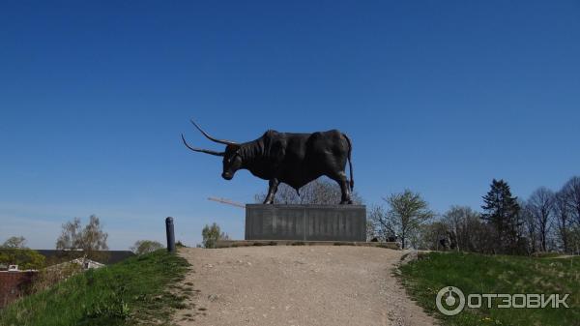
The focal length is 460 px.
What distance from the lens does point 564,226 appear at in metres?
56.2

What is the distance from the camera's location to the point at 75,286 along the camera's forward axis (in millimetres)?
9734

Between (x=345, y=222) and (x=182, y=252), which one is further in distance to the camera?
(x=345, y=222)

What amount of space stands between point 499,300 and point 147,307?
26.8 ft

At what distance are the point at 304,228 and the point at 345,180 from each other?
255cm

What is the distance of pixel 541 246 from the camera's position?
57938 mm

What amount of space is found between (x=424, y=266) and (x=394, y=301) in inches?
161

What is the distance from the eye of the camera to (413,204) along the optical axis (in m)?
40.0

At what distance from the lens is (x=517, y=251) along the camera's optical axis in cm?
5038

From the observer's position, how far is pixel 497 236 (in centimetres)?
5491

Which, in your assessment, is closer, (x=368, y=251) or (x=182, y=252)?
(x=182, y=252)

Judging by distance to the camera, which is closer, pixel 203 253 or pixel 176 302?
pixel 176 302

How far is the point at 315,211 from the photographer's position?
59.0 ft

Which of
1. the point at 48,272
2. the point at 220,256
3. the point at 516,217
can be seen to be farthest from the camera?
the point at 516,217

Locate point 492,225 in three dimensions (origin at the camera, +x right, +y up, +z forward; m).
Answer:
(25.64, -7.96, 58.16)

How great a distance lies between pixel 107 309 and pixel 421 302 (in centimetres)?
663

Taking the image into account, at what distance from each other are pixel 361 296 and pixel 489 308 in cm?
297

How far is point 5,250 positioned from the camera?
5531 centimetres

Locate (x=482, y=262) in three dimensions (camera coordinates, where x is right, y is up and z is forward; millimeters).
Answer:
(6029, -3113, 14359)

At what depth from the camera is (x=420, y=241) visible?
4372 centimetres

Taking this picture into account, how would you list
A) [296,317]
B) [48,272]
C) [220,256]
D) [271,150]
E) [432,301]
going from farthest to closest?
[48,272] → [271,150] → [220,256] → [432,301] → [296,317]

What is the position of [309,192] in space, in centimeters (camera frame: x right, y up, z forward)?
(175, -264, 4047)

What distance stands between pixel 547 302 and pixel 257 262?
24.7 feet
